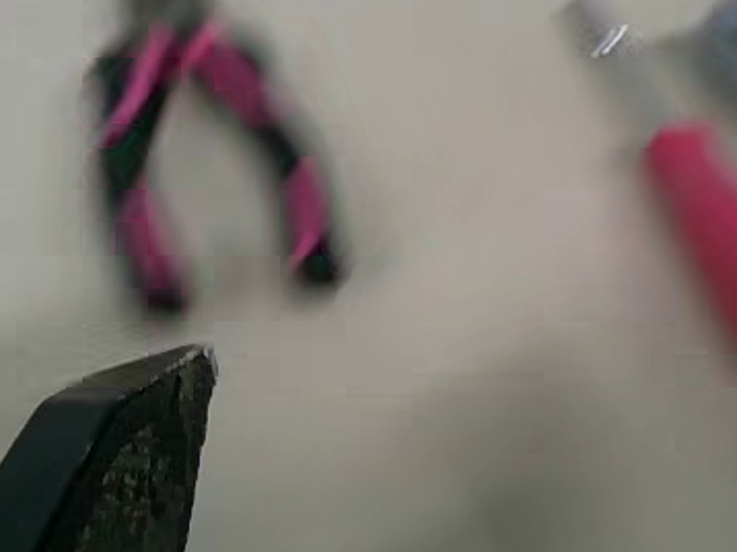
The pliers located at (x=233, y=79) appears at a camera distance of 21 cm.
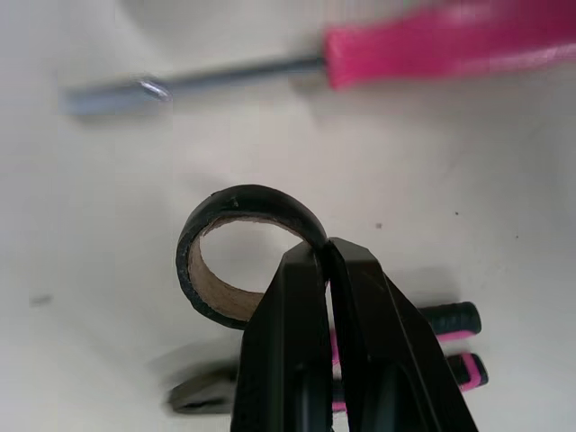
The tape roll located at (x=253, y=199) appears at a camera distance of 8 cm.
